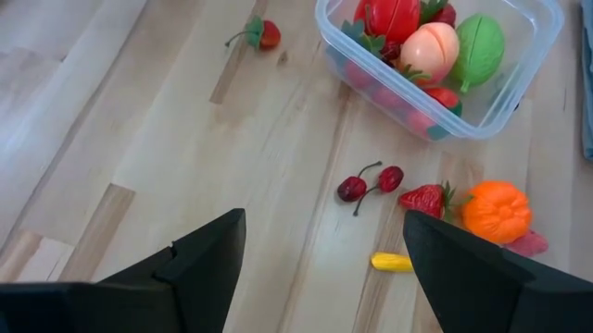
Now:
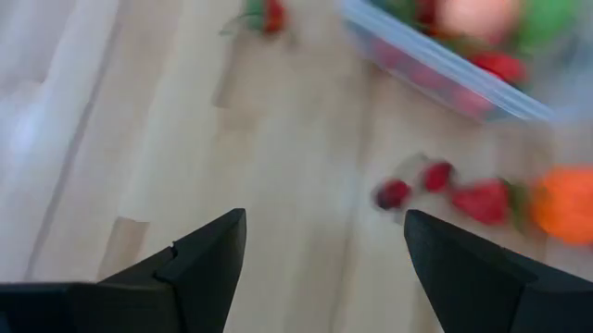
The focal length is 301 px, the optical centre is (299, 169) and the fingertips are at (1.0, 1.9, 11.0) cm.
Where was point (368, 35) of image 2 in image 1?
[343, 60]
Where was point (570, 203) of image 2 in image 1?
[490, 208]
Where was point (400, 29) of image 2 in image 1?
[369, 57]
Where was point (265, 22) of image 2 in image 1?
[260, 40]
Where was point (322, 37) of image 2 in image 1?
[307, 57]
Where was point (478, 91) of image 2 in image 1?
[426, 112]
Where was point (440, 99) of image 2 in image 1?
[397, 118]
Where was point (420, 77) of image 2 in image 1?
[381, 98]
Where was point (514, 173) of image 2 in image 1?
[449, 181]
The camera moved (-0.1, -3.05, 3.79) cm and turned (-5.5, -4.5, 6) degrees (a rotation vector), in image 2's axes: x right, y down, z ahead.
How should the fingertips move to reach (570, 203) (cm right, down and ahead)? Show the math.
In image 1: (490, 208)
Lens distortion: small
With the camera's turn undone = (490, 208) rotated by (5.5, 4.5, -6) degrees = (526, 158)
Parallax in y = 158 - 203 = -45 px
Pixels from centre = 158 - 169 = -11 px
Depth = (focal length · move down - pixels from centre · move ahead) / parallax = (301 · (-3.05) - (-11) · 3.79) / (-45) = (-918.05 - (-41.69)) / (-45) = -876.36 / (-45) = 19.5 cm
Right of the camera ≈ 17.8 cm
Down from the camera ≈ 2.2 cm
From the fingertips = (right, down, depth) - fingertips = (17.8, 2.2, 19.5) - (1.0, 1.9, 11.0) = (16.8, 0.3, 8.5) cm
Between the fingers? no
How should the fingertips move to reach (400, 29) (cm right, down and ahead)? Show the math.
In image 1: (369, 57)
Lens distortion: small
With the camera's turn undone = (369, 57) rotated by (5.5, 4.5, -6) degrees = (383, 11)
Parallax in y = 11 - 29 = -18 px
Pixels from centre = 11 - 169 = -158 px
Depth = (focal length · move down - pixels from centre · move ahead) / parallax = (301 · (-3.05) - (-158) · 3.79) / (-18) = (-918.05 - (-598.82)) / (-18) = -319.23 / (-18) = 17.7 cm
Right of the camera = (x - centre x) · depth / focal length = (400 - 299) · 17.7 / 301 = 5.9 cm
Down from the camera = (y - centre y) · depth / focal length = (29 - 169) · 17.7 / 301 = -8.2 cm
From the fingertips = (right, down, depth) - fingertips = (5.9, -8.2, 17.7) - (1.0, 1.9, 11.0) = (4.9, -10.1, 6.7) cm
Between the fingers? no
